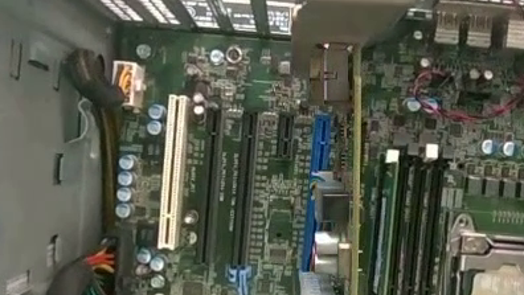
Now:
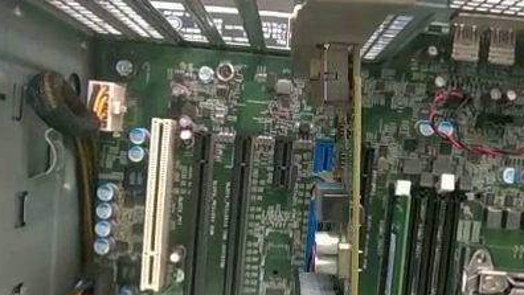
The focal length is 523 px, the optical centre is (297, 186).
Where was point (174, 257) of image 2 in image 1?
[187, 219]
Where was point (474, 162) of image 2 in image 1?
[457, 135]
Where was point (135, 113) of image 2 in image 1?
[153, 91]
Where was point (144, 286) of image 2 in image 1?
[161, 245]
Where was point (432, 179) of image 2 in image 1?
[418, 149]
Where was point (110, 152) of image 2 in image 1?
[130, 127]
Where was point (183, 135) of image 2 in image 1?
[196, 110]
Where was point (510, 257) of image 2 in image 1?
[489, 221]
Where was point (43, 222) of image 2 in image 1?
[74, 184]
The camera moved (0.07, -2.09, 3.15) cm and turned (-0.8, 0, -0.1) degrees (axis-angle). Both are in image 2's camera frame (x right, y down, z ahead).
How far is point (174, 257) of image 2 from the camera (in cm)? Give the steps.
Same point in image 1: (187, 219)
Lens distortion: small
Without the rotation = (187, 219) rotated by (0.8, 0, 0.1) degrees = (187, 211)
Disparity in y = 211 - 257 = -46 px
Pixels from centre = 211 - 186 = 25 px
Depth = (focal length × move down - pixels from centre × move ahead) / disparity = (523 × (-2.09) - 25 × 3.15) / (-46) = (-1093.07 - 78.75) / (-46) = -1171.82 / (-46) = 25.5 cm
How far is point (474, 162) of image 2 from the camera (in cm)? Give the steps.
Same point in image 1: (457, 135)
Lens distortion: small
Without the rotation = (457, 135) rotated by (0.8, 0, 0.1) degrees = (457, 128)
Disparity in y = 128 - 162 = -34 px
Pixels from centre = 128 - 186 = -58 px
Depth = (focal length × move down - pixels from centre × move ahead) / disparity = (523 × (-2.09) - (-58) × 3.15) / (-34) = (-1093.07 - (-182.7)) / (-34) = -910.37 / (-34) = 26.8 cm
